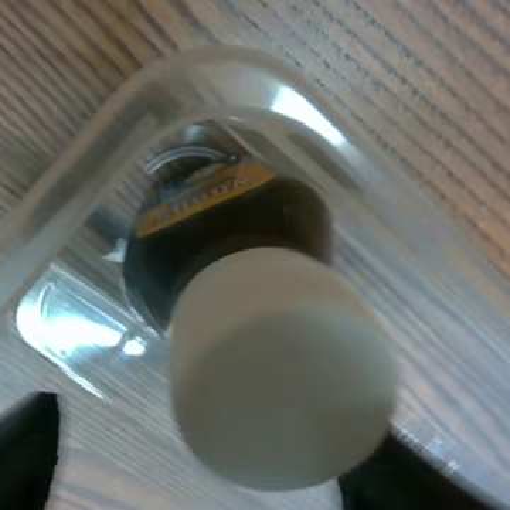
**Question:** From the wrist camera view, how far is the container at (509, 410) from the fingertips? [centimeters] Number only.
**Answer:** 18.9

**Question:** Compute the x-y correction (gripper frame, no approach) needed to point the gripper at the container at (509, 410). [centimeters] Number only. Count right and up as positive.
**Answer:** 14.6, -8.4

